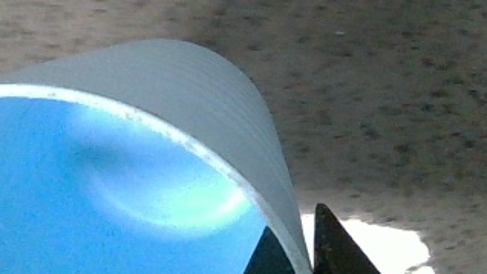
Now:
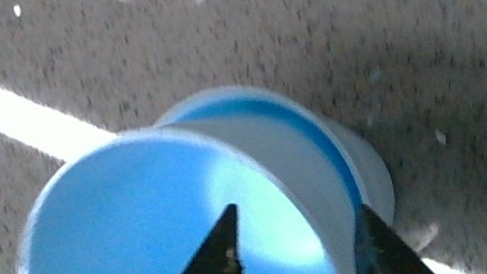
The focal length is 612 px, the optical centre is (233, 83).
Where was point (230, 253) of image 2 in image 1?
on the gripper
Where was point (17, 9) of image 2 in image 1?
out of view
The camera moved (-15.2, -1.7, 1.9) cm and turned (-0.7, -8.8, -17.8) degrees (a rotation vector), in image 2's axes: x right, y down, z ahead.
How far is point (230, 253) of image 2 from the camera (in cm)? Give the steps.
Same point in image 1: it moves with the camera, so can't triangulate
Depth by eye ~ 8.5 cm
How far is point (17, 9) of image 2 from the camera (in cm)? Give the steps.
Same point in image 1: out of view, so can't triangulate
Depth by eye ~ 33.1 cm
